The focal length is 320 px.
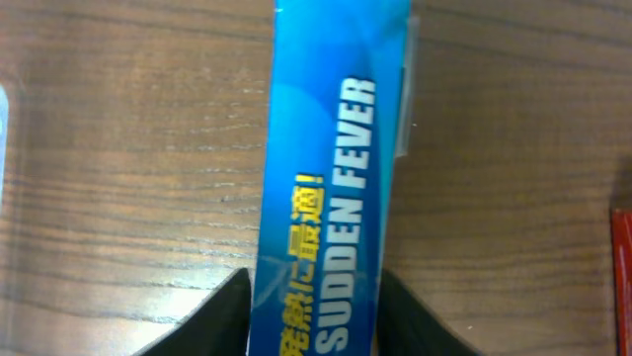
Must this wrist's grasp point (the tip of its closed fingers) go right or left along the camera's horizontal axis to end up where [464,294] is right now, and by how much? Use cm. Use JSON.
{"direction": "right", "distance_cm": 7.4}

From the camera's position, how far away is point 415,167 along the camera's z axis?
158 mm

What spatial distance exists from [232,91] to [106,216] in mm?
91

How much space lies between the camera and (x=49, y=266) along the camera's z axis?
0.534ft

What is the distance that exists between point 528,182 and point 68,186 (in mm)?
232

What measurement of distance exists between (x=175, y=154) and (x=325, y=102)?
124mm

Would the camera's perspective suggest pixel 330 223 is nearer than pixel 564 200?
Yes

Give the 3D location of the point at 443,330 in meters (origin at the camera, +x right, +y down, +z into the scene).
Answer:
(0.027, 0.031, 0.065)

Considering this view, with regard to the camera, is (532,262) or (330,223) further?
(532,262)

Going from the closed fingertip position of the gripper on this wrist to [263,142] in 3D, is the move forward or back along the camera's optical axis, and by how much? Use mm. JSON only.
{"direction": "forward", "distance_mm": 66}

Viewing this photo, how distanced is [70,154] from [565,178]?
249 mm

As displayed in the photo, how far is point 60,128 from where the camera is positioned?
0.165m

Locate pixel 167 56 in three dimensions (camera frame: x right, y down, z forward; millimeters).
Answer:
(-75, -61, 164)

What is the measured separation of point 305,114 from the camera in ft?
0.200

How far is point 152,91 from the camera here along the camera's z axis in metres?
0.163

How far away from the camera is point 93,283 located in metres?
0.162

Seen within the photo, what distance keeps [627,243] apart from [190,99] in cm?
21.9

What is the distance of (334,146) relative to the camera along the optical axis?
0.062 metres

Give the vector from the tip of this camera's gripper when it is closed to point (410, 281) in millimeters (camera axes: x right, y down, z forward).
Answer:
(48, 16, 61)

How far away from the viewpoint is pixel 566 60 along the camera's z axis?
0.514 ft

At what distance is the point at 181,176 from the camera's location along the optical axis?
0.162m

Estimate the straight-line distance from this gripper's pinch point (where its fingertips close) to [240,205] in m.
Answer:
0.077

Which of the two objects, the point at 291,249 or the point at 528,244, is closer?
the point at 291,249

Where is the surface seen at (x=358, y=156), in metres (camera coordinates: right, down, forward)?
(0.009, -0.004, 0.063)

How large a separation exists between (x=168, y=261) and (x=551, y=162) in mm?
196
